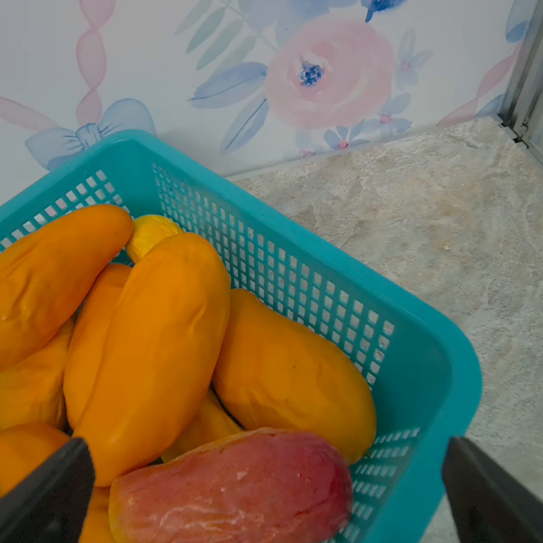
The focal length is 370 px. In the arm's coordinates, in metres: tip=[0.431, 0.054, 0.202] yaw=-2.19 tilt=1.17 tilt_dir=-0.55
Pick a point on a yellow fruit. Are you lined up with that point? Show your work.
Yellow fruit: pixel (152, 227)
Going straight down, the gripper lands at: (307, 513)
Error right in the picture ≈ -0.140 m
Error up in the picture ≈ 0.217 m
Picture right, in the arm's axes = (cos(yaw), sin(yaw)) = (cos(-2.19), sin(-2.19)) = (-0.580, -0.814)
Picture up, in the arm's axes = (-sin(yaw), cos(yaw)) = (0.814, -0.580)
Move = error right × picture right + error up × picture up = -0.140 × (-0.580, -0.814) + 0.217 × (0.814, -0.580) = (0.258, -0.012) m
Goal = tip + move = (0.431, 0.054) + (0.258, -0.012) = (0.689, 0.042) m
Distance to move = √(0.258² + (-0.012)²) = 0.258 m
Lined up (within 0.02 m)? 0.258 ≥ 0.02, so no
